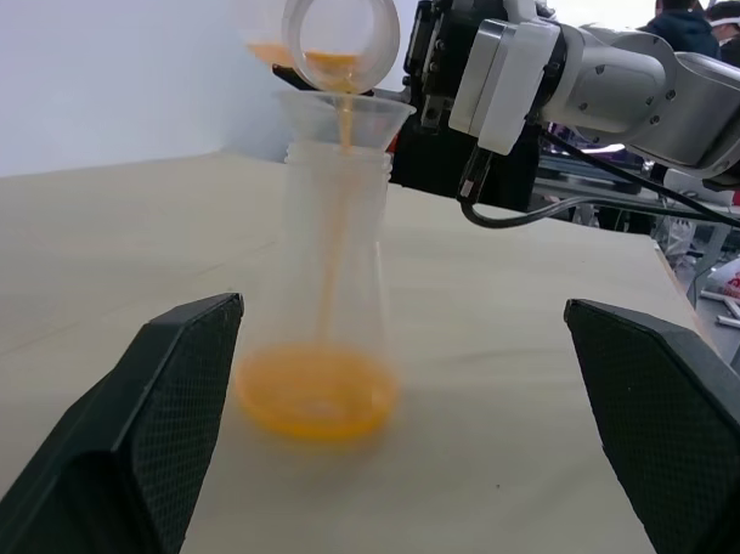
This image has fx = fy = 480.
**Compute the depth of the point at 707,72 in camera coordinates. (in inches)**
9

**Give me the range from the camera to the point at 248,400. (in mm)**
243

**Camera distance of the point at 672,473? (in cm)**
7

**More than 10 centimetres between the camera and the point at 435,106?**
Yes

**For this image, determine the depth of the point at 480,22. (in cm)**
20

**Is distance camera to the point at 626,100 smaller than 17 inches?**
Yes

